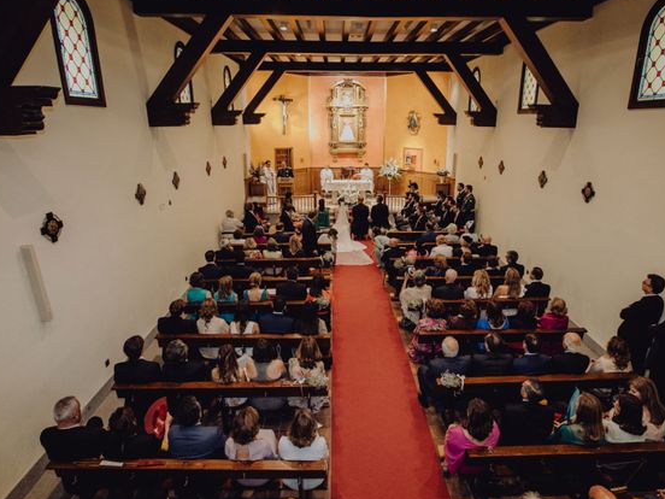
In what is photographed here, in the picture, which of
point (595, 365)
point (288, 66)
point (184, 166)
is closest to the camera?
point (595, 365)

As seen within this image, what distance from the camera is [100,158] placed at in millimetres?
5230

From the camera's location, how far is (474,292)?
19.8 feet

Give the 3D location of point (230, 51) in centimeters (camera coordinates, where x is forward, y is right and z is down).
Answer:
(921, -216, -423)

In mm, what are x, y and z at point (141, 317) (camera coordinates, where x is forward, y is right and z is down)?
(6344, -2745, 978)

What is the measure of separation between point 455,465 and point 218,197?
28.1ft

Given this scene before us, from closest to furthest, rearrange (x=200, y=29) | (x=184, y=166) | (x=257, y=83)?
1. (x=200, y=29)
2. (x=184, y=166)
3. (x=257, y=83)

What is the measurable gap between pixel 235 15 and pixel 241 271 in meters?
3.80

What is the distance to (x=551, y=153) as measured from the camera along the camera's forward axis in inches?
289

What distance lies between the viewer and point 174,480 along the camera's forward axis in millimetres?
3235

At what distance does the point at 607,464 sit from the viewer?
335 centimetres

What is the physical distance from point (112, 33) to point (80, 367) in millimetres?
4121

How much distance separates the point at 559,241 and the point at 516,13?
3.60 m

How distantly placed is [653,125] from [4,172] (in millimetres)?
6638

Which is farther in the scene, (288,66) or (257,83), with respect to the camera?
(257,83)

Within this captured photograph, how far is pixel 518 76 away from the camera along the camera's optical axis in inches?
353

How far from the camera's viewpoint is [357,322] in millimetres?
7022

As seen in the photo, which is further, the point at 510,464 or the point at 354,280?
the point at 354,280

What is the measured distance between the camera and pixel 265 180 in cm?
1452

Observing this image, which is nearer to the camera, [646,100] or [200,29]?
[646,100]

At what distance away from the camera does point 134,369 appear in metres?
4.08

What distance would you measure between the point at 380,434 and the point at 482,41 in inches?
349

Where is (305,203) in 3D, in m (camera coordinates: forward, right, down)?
(16.42, -1.01, -1.77)
